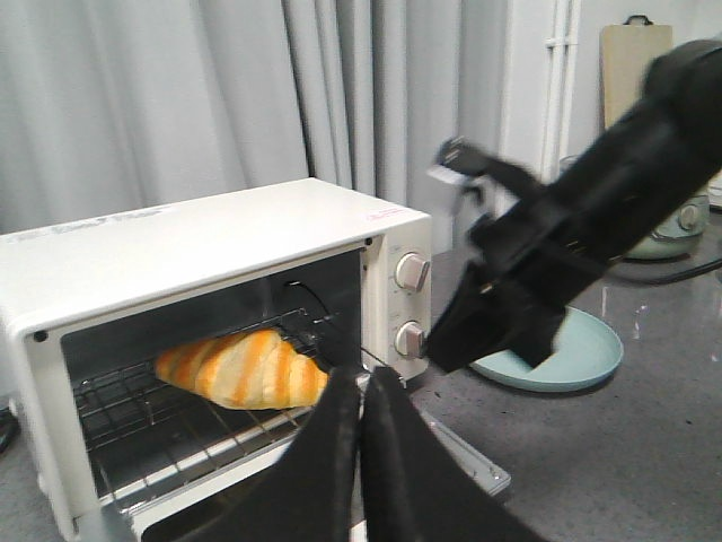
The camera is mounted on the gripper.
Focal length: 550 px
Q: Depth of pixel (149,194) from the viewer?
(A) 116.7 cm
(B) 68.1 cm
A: B
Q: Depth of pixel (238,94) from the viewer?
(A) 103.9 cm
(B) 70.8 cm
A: B
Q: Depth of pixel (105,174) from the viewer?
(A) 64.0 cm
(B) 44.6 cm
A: A
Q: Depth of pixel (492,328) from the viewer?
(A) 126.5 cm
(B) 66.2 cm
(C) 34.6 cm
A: C
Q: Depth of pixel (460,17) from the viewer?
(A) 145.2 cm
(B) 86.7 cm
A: B
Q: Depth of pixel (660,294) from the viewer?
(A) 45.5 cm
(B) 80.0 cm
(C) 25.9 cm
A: B
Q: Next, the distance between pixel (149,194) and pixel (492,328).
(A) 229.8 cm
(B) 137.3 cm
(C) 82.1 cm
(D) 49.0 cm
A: D
